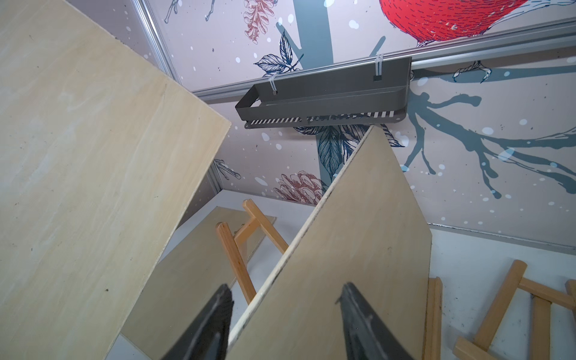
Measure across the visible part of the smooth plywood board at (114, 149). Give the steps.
Actual size ≈ 31.9 cm
Edges: (114, 39), (114, 338)
Apparent size = 338 - 39 = 299 px
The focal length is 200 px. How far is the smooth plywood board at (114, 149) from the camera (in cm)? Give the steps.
Depth = focal length × actual size / apparent size = 200 × 31.9 / 299 = 21.3 cm
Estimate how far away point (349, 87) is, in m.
0.49
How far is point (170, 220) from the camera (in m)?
0.25
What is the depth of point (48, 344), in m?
0.19
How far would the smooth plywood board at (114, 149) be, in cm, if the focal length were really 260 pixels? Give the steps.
Depth = focal length × actual size / apparent size = 260 × 31.9 / 299 = 27.7 cm
